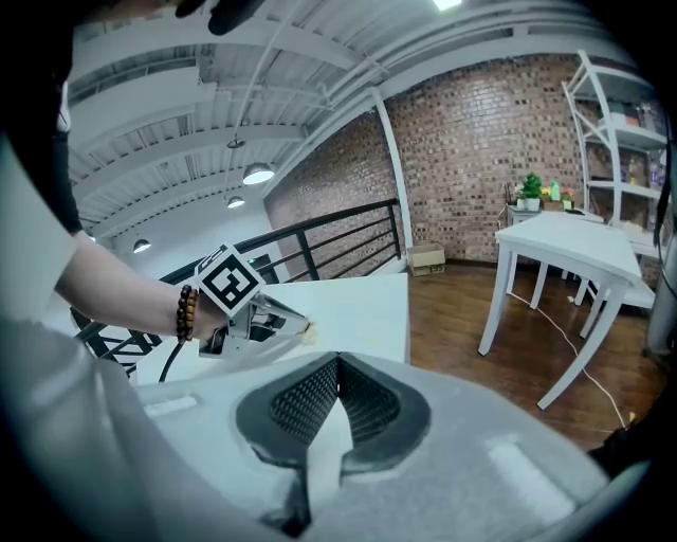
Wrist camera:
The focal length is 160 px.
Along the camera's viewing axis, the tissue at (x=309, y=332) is 12 in out.
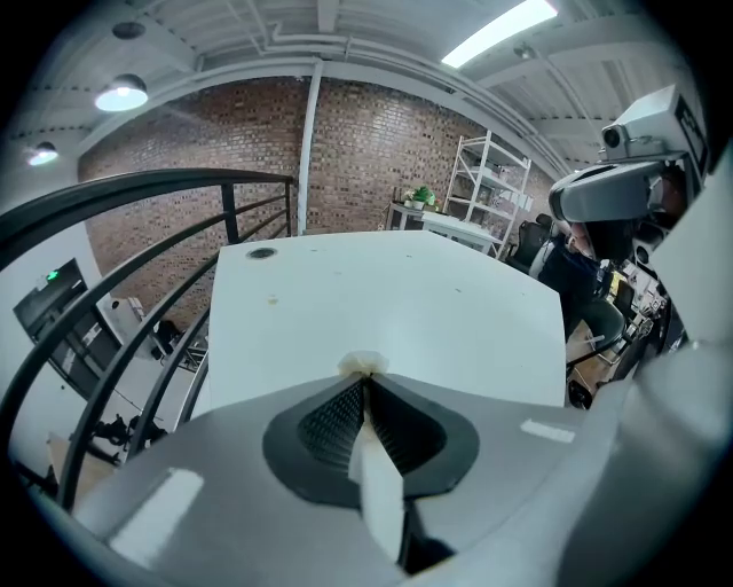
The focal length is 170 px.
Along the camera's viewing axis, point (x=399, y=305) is 9 in out.
